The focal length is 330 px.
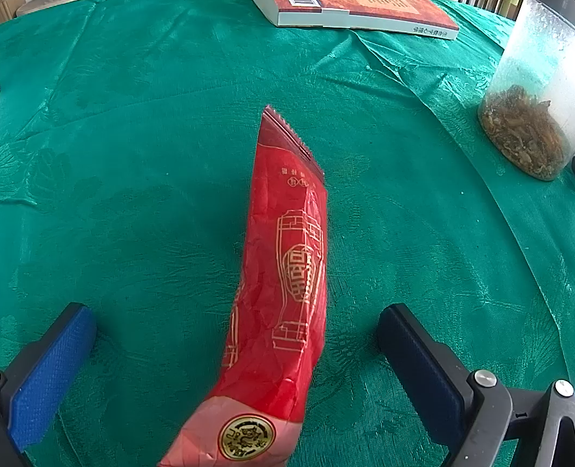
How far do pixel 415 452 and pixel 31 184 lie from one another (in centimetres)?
21.2

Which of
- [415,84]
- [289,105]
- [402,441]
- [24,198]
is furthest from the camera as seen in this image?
[415,84]

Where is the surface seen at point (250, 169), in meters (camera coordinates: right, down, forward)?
(-0.017, -0.030, 0.154)

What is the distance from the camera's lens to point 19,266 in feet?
0.36

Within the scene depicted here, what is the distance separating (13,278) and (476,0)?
2.67 m

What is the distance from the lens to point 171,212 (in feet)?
0.45

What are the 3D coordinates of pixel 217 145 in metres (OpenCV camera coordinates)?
(-0.035, -0.044, 0.161)

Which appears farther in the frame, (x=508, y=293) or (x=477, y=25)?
(x=477, y=25)

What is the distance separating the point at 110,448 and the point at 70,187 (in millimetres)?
121

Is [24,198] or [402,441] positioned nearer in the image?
[402,441]

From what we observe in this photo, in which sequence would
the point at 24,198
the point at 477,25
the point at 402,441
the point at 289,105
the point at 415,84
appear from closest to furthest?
1. the point at 402,441
2. the point at 24,198
3. the point at 289,105
4. the point at 415,84
5. the point at 477,25

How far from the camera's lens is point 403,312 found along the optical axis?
107mm

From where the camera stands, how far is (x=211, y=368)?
0.11 metres

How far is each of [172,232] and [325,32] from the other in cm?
22.4

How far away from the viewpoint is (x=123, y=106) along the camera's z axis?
17.3cm

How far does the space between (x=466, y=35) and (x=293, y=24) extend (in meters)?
0.24

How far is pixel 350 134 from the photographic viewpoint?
177 mm

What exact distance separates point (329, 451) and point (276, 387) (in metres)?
0.05

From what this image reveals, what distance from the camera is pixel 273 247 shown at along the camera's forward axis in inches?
3.73

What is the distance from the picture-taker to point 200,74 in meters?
0.20

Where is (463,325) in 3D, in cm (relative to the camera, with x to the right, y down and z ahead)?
(7.6, 3.9, 12.5)

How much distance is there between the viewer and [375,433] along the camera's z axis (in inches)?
3.95

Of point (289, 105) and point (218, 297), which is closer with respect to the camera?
point (218, 297)
